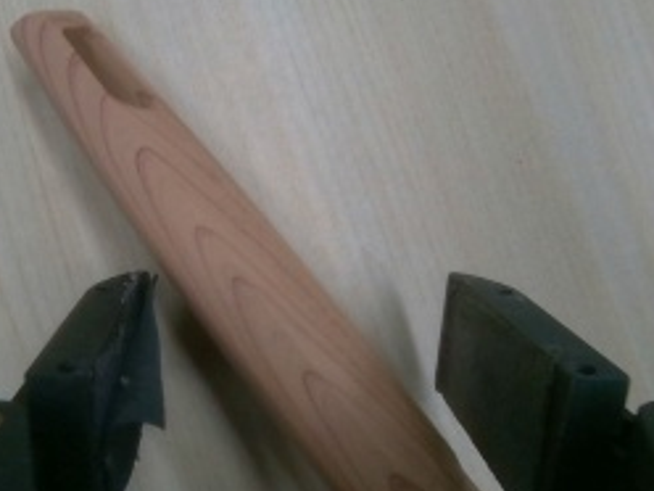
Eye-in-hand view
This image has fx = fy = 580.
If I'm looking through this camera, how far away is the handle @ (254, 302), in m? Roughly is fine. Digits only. 0.09
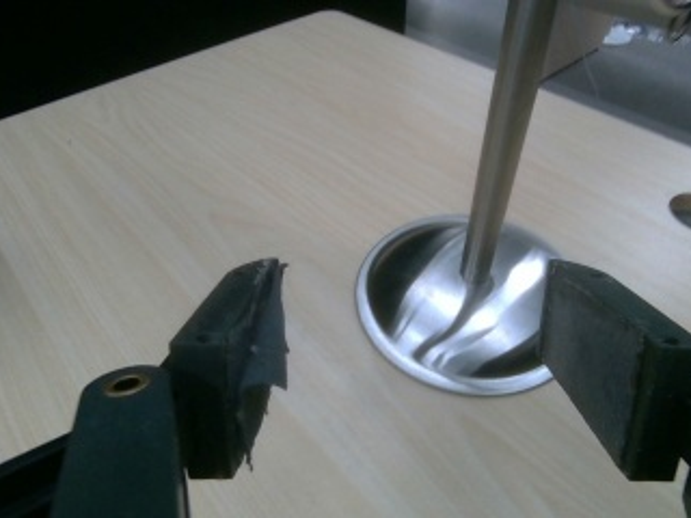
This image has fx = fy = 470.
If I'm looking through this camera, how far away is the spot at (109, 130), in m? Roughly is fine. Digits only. 0.46
